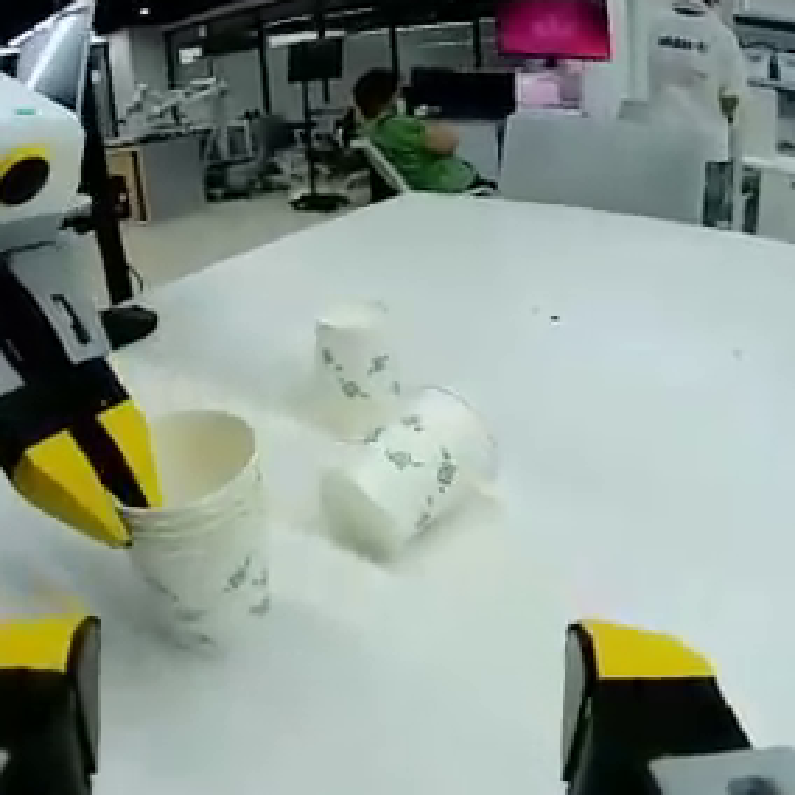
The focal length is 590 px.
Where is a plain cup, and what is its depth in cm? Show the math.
Position in the image: (359, 384)
Edge pixels: (314, 370), (398, 370)
Size in pixels = 398 - 314 = 84 px
True size ≈ 5.9 cm
Depth = focal length × true size / size in pixels = 590 × 5.9 / 84 = 41.4 cm
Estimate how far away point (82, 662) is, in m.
0.08
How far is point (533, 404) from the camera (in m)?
0.44
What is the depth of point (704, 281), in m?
0.68
